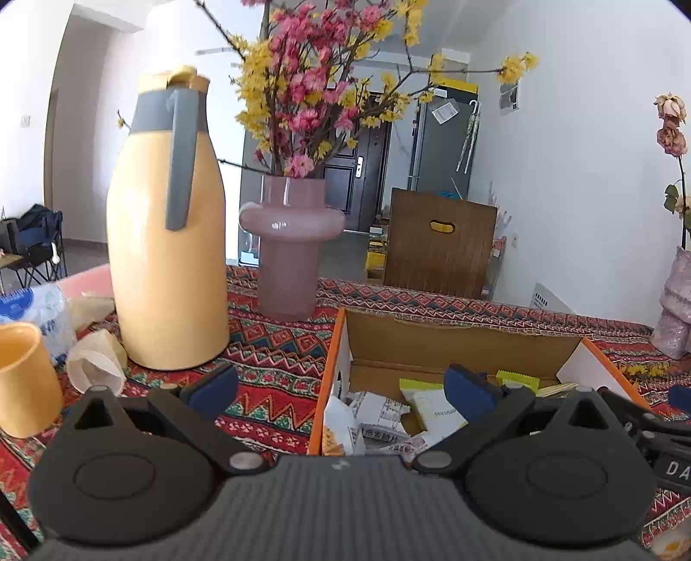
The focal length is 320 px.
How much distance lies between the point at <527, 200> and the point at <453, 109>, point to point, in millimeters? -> 1482mm
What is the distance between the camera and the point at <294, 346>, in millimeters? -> 392mm
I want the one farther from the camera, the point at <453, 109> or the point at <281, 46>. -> The point at <453, 109>
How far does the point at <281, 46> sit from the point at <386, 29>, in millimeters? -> 166mm
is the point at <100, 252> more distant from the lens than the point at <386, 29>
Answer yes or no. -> Yes
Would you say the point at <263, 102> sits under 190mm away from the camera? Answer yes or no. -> No
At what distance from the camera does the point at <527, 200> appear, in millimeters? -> 1582mm
